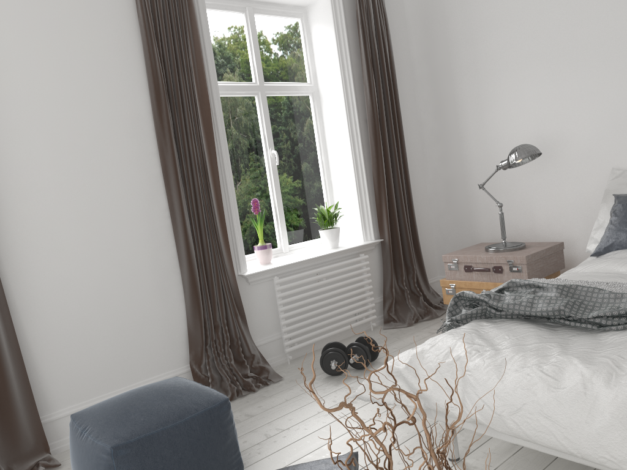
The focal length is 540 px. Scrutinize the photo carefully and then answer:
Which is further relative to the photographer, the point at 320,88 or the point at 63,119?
the point at 320,88

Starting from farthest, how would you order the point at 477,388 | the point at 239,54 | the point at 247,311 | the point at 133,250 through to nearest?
the point at 239,54 → the point at 247,311 → the point at 133,250 → the point at 477,388

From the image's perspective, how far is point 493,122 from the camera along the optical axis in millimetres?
4217

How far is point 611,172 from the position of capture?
139 inches

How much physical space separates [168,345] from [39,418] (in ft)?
2.53

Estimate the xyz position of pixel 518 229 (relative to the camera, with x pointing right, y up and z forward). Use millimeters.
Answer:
(1587, 45, 4206)

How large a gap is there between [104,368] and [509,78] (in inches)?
134

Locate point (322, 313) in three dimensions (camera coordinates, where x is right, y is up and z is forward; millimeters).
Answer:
(66, -577, 4013)

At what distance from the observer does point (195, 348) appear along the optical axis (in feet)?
10.8

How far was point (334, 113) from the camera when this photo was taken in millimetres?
4346

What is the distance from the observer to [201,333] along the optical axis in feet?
10.8

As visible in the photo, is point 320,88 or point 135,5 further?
point 320,88

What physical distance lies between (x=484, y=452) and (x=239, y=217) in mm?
2385

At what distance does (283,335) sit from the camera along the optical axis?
3.69m

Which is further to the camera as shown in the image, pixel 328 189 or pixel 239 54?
pixel 328 189

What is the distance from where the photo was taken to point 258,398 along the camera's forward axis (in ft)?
10.4

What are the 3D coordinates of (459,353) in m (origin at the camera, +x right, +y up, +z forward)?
(0.54, -0.44, 2.02)

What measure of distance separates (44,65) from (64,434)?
194cm

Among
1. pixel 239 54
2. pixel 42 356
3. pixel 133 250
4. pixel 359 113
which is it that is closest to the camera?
pixel 42 356

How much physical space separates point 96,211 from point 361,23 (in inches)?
98.5

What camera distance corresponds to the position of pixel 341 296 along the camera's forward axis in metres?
3.99

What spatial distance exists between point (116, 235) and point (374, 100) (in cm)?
224

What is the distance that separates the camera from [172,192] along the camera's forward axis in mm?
3223
